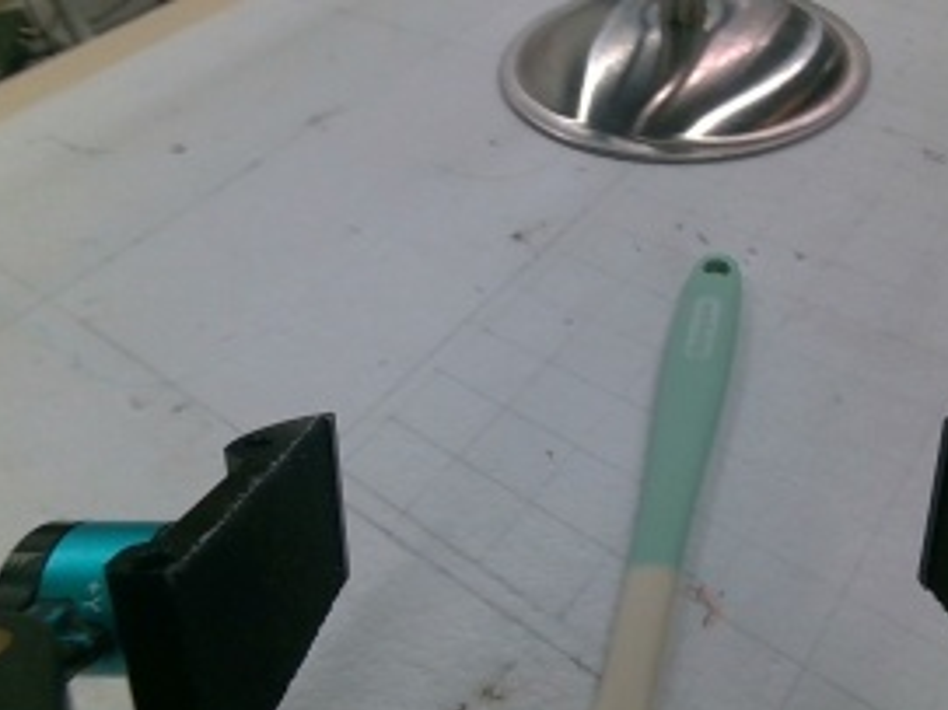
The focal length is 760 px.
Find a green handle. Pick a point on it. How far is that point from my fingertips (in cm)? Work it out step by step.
Where the fingertips would meet: pixel (624, 470), depth ≈ 11.4 cm
Green handle: pixel (704, 316), depth ≈ 21.3 cm
Forward = object depth − fingertip depth = 21.3 − 11.4 = 9.9 cm
Right of the fingertips ≈ 3.1 cm
Down from the fingertips ≈ -3.6 cm
Distance = √(forward² + right² + down²) = √(9.9² + 3.1² + (-3.6)²) = 11.0 cm
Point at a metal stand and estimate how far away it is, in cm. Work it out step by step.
Position in the image: (648, 78)
Opposite edges: (501, 80), (865, 80)
Size in pixels = 865 − 501 = 364 px
Actual size ≈ 14.3 cm
Distance = focal length × actual size ÷ size in pixels = 760 × 14.3 ÷ 364 = 29.9 cm
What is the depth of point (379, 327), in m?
0.23
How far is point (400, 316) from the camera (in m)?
0.23
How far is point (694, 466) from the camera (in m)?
0.18
